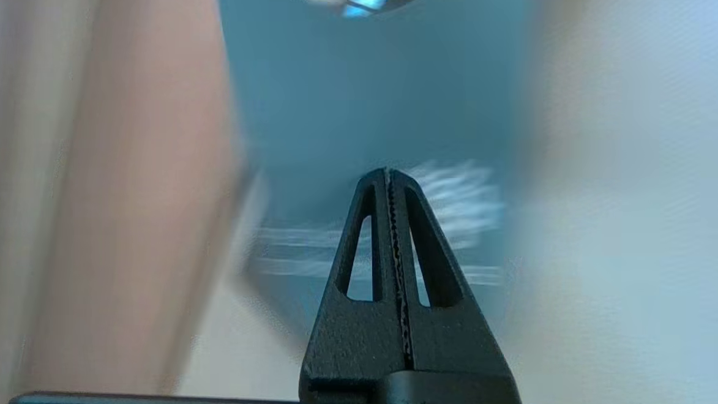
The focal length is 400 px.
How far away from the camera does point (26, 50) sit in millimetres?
343

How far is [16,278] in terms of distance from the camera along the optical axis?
0.427 meters

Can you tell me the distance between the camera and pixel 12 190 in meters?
0.393

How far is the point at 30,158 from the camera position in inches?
15.54

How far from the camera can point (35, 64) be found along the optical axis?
35.6 cm
